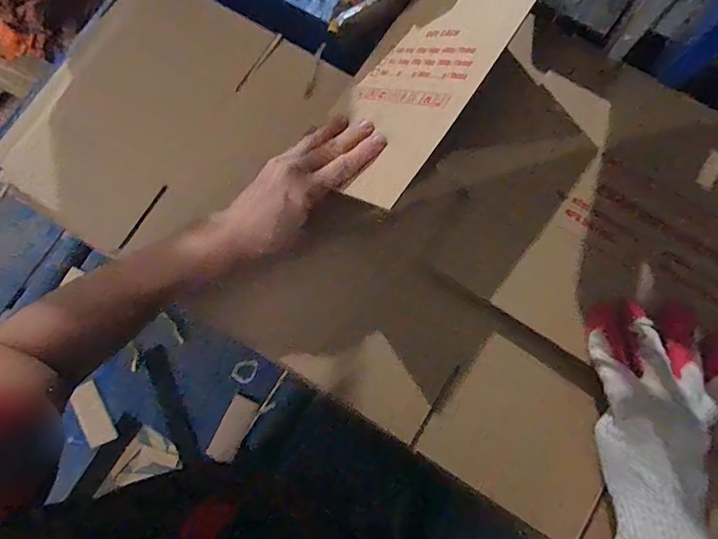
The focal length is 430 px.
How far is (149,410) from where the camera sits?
567mm

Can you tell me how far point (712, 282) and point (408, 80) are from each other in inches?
12.42

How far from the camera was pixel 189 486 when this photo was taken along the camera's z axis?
0.53 m

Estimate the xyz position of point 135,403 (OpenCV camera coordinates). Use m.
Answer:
(-0.295, 0.177, 0.566)

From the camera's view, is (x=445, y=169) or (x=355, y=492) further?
(x=355, y=492)

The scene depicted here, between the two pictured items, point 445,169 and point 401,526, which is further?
point 401,526

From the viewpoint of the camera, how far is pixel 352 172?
0.35 meters

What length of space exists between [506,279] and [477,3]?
0.24 meters

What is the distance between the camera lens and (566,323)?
0.37 meters

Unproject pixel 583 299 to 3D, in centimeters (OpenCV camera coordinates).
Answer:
(19.5, 2.6, 37.3)

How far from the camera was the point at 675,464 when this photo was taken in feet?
1.02

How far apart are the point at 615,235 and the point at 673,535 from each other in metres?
0.23

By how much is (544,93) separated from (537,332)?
0.760ft

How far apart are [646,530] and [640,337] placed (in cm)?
13.8

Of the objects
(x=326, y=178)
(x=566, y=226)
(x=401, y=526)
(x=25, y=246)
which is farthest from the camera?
(x=25, y=246)

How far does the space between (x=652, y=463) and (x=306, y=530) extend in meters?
0.39

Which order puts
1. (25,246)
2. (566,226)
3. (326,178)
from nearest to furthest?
1. (326,178)
2. (566,226)
3. (25,246)

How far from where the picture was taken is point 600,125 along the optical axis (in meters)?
0.41

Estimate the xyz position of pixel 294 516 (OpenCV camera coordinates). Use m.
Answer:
(-0.079, 0.303, 0.528)

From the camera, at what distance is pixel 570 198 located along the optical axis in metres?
0.39

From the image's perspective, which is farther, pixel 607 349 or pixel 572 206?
pixel 572 206

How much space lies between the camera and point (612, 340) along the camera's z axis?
1.158ft

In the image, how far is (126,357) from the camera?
565 millimetres
